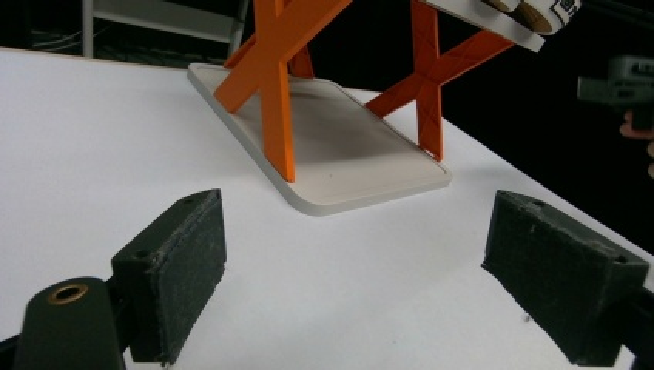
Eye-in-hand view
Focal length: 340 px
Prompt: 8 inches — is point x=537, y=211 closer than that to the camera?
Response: yes

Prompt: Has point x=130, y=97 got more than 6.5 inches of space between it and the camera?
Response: yes

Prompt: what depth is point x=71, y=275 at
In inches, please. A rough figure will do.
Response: 6

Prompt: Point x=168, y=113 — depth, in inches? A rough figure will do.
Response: 12

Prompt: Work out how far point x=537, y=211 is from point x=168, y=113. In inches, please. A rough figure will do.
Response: 12

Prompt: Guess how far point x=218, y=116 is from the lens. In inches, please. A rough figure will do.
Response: 13

